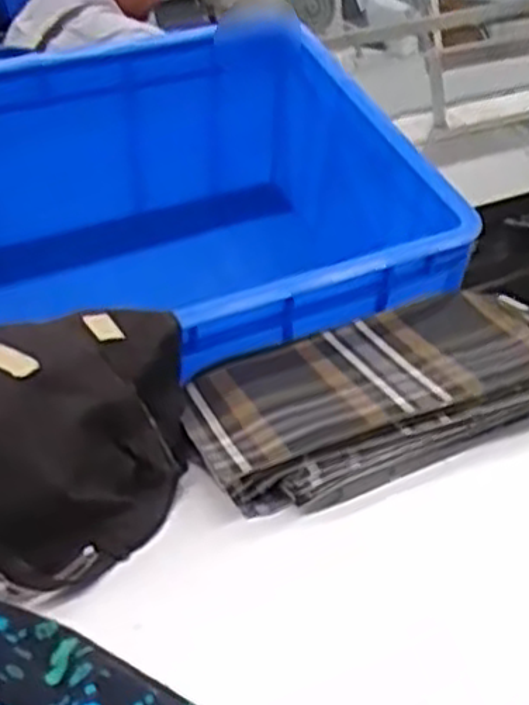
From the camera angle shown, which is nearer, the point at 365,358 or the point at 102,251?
the point at 365,358

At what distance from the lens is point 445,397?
586 millimetres

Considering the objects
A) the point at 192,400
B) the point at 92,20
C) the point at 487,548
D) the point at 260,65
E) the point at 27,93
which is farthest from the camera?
the point at 92,20

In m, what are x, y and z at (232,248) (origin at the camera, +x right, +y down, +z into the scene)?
(-0.032, -0.113, 1.011)

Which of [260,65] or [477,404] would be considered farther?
[260,65]

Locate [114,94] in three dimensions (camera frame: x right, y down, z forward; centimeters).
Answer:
(-13.5, -23.7, 88.0)

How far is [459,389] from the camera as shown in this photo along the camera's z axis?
0.601 metres

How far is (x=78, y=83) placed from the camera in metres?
0.854

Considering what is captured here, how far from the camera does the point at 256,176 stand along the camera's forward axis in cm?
100.8

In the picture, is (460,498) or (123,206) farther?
(123,206)

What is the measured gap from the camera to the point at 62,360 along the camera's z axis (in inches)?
23.29

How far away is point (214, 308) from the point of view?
0.668 meters

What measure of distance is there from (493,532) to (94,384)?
26.9 centimetres

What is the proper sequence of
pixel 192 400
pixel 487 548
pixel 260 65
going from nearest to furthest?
pixel 487 548 → pixel 192 400 → pixel 260 65

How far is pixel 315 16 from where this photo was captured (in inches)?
79.06

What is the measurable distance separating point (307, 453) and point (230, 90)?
0.499m

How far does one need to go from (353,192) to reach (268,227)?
104 millimetres

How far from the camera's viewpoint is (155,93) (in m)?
0.897

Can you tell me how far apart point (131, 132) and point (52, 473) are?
472 millimetres

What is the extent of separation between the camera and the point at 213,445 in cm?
59.7

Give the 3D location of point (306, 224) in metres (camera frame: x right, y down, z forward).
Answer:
(0.049, -0.145, 1.041)

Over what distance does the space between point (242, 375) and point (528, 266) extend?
154.5 cm

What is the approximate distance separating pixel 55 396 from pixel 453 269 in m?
0.355
